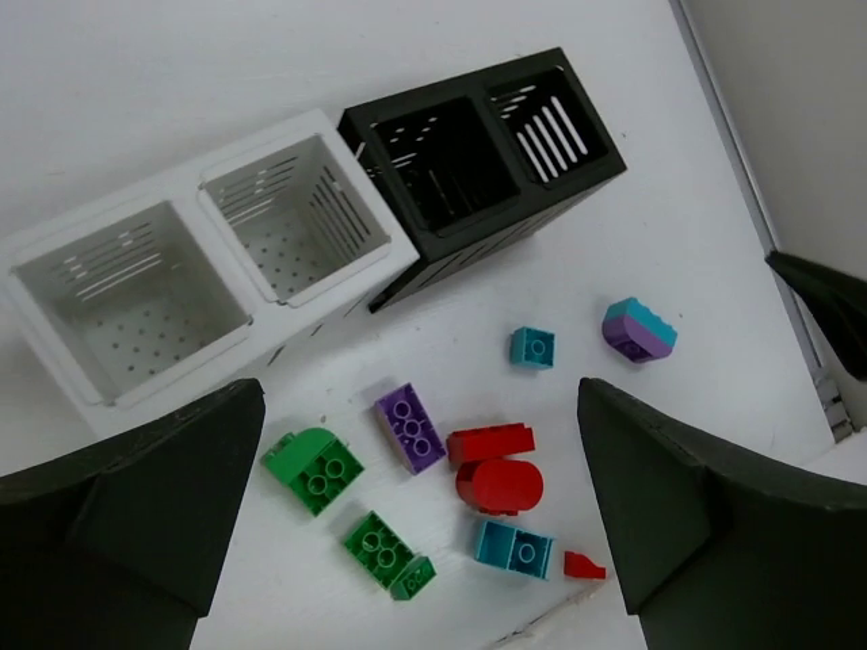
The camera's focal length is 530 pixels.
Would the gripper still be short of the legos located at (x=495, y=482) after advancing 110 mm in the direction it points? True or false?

false

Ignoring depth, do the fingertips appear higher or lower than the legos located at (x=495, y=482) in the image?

higher

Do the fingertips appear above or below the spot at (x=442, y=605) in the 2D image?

above

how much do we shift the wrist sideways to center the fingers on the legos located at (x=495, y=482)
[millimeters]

right: 51

